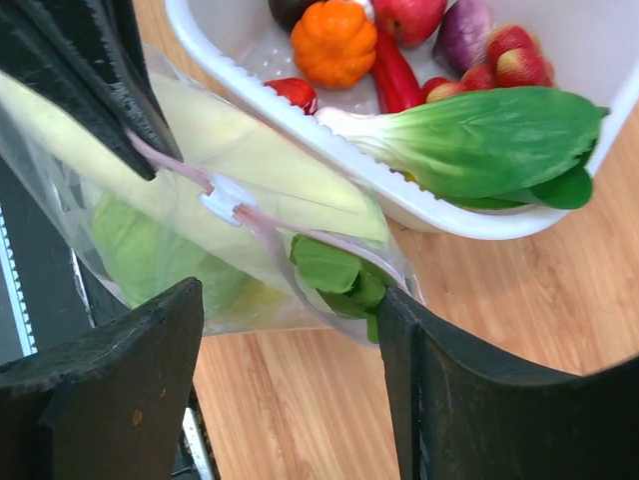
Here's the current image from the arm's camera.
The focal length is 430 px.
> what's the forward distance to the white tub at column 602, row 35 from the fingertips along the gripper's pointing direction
27 centimetres
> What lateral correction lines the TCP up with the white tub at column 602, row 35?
right: 25 centimetres
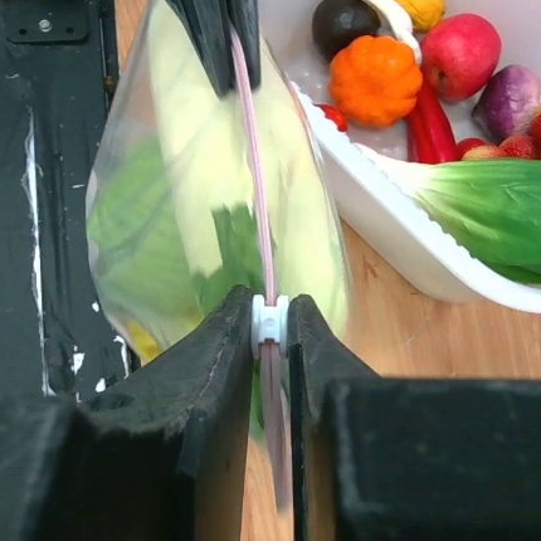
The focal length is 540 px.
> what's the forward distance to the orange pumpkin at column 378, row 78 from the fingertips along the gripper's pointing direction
31 centimetres
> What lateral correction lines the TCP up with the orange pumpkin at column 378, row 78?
right: 8 centimetres
